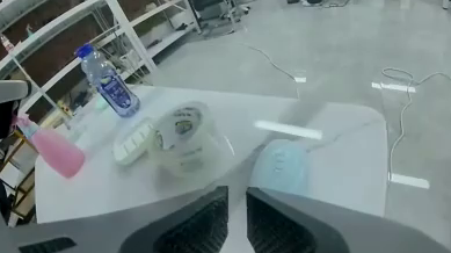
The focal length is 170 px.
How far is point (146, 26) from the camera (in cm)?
243.1
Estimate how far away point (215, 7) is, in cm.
295.9
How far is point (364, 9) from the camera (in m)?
1.525
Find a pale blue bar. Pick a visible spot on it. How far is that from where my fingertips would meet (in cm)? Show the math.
Where the fingertips would meet: pixel (225, 187), depth: about 10.7 cm
Pale blue bar: pixel (278, 161), depth: about 18.4 cm
Ahead = object depth - fingertip depth = 18.4 - 10.7 = 7.7 cm
Right of the fingertips: about 5.3 cm
Down from the fingertips: about 1.0 cm
Total distance = sqrt(ahead^2 + right^2 + down^2) = sqrt(7.7^2 + 5.3^2 + 1.0^2) = 9.4 cm
